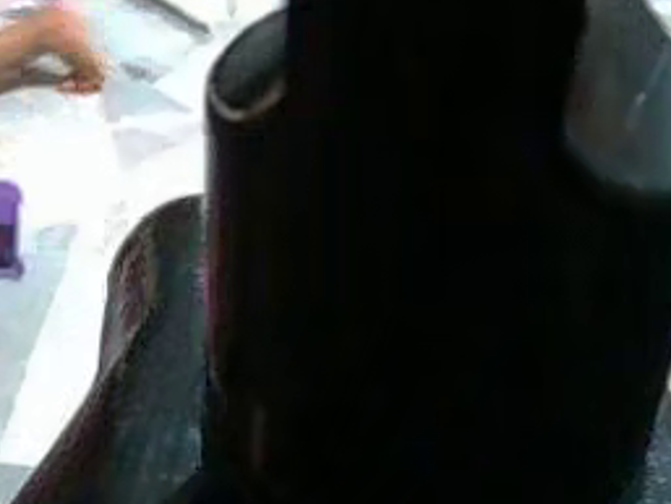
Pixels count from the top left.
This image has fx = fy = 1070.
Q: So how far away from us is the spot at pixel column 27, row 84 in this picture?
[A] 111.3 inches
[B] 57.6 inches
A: [B] 57.6 inches
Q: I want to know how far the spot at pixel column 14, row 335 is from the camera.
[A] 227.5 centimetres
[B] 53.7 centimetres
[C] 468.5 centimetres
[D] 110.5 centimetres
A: [D] 110.5 centimetres
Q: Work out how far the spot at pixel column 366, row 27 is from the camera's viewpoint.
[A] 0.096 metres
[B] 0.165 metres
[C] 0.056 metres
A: [C] 0.056 metres
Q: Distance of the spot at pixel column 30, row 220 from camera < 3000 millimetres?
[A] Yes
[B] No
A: [A] Yes
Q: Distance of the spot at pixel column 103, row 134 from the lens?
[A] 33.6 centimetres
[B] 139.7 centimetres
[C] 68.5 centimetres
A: [B] 139.7 centimetres
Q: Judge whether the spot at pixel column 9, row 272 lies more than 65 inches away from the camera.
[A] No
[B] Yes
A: [A] No
